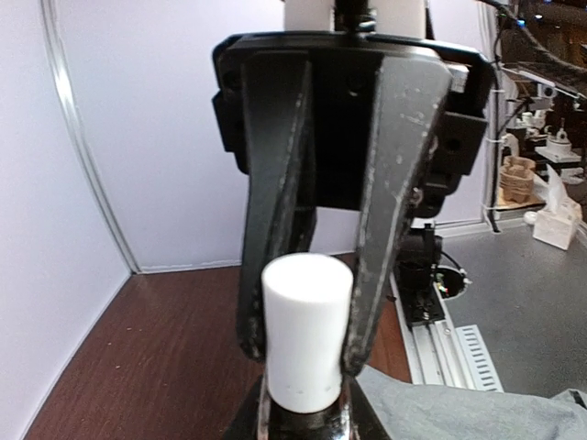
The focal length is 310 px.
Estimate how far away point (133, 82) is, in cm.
60.5
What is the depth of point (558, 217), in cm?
52.3
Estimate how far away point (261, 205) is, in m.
0.06
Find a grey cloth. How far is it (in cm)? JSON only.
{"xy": [413, 412], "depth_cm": 31.3}
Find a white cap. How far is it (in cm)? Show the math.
Pixel: (306, 286)
Opposite edges: (267, 333), (345, 333)
Size in the image = 345 - 267 = 78 px
Physical size ≈ 1.4 cm
Distance = focal length × physical size / size in the image = 310 × 1.4 / 78 = 5.6 cm
